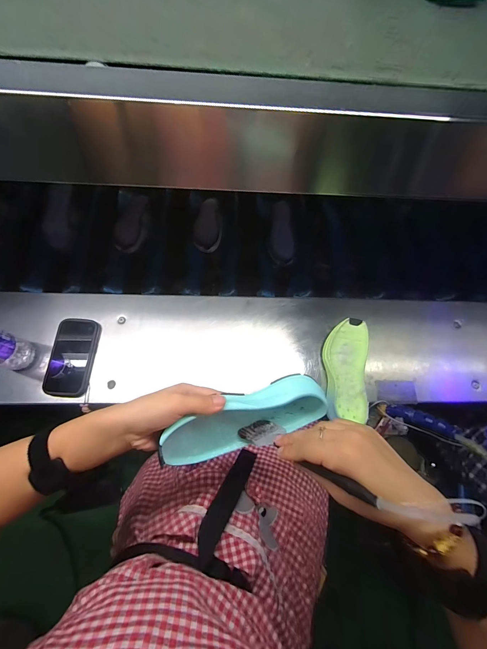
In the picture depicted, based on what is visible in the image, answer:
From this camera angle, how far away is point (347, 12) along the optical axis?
31.1 centimetres

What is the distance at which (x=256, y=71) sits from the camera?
267mm

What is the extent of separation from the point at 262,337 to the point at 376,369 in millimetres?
263

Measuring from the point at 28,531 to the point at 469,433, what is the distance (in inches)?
65.26

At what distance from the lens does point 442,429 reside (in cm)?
45.9

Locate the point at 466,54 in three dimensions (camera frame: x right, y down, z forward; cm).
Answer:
(24.3, -29.5, 30.5)

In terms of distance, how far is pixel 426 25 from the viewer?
0.321m

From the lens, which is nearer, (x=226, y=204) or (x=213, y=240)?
(x=213, y=240)

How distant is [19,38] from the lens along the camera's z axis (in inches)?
10.23

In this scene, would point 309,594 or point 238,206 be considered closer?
point 309,594

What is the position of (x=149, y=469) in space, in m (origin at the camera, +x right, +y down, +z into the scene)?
(-0.178, 0.272, 0.516)

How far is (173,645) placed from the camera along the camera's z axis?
214 mm

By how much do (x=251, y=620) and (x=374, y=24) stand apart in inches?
26.38

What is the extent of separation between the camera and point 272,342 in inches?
23.67

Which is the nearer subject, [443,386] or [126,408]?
[126,408]

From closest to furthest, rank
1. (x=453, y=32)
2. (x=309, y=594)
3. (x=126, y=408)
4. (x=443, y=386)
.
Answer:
1. (x=126, y=408)
2. (x=453, y=32)
3. (x=309, y=594)
4. (x=443, y=386)

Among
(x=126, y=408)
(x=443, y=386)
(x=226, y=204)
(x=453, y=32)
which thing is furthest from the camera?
(x=226, y=204)

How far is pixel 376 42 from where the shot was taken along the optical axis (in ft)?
0.978

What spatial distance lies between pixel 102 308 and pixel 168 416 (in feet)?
1.425

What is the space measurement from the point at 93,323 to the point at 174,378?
211 millimetres

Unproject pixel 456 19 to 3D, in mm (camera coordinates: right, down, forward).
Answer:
(252, -362, 331)

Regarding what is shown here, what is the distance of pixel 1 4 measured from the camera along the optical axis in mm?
272

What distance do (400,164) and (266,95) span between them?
0.503 metres
